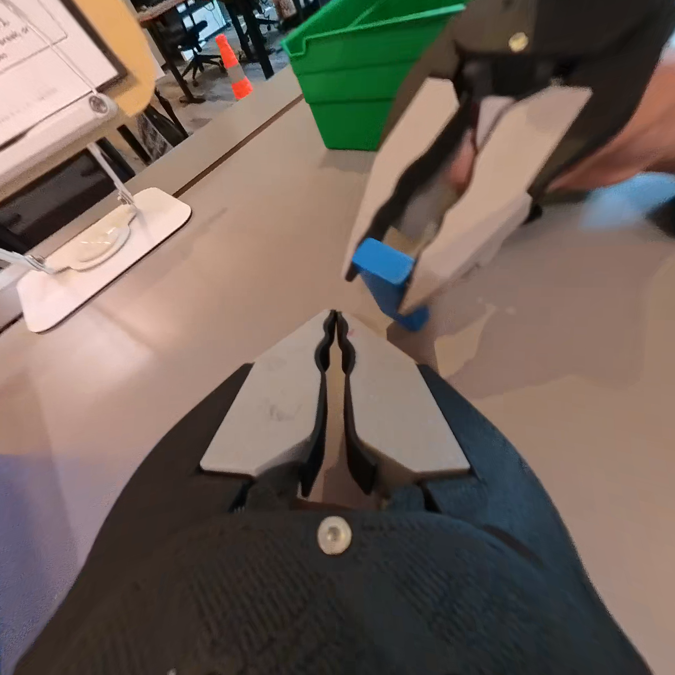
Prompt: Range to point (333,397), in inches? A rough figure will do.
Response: 7

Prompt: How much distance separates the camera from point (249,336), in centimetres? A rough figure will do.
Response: 23

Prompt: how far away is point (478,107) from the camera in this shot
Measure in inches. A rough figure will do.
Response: 5

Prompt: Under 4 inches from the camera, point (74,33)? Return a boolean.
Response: False

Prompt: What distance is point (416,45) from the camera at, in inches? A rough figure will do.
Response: 9

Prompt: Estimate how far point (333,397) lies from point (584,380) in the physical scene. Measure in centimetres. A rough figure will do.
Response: 14

